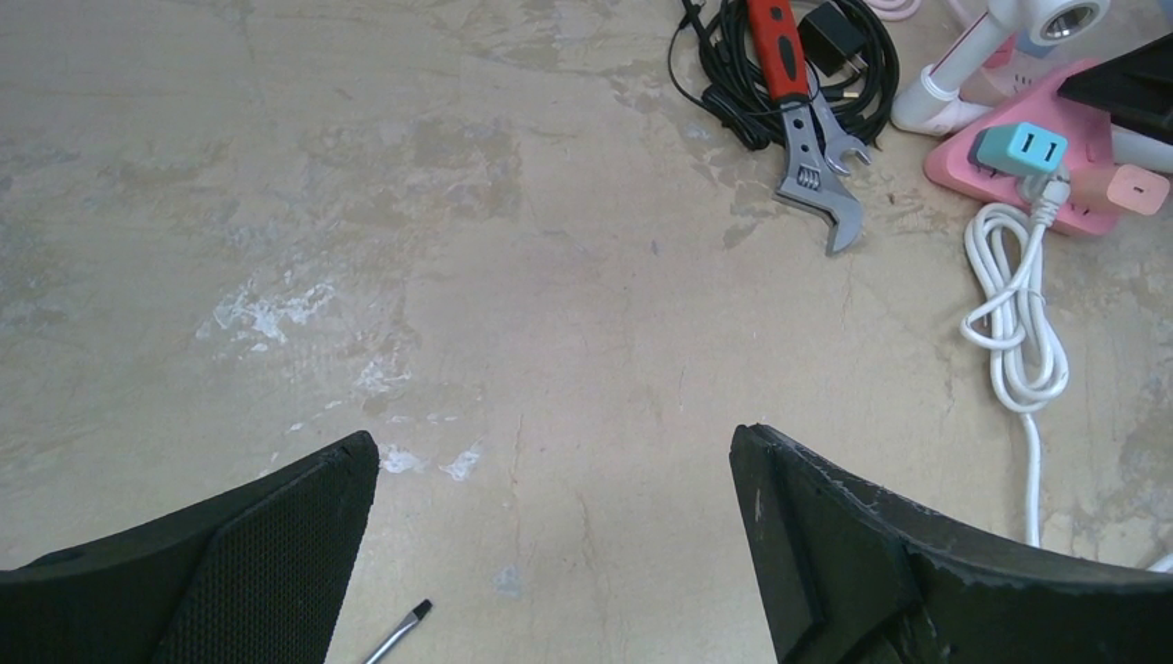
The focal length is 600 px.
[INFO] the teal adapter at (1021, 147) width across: 1.4 inches
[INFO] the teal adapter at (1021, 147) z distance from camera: 16.1 inches
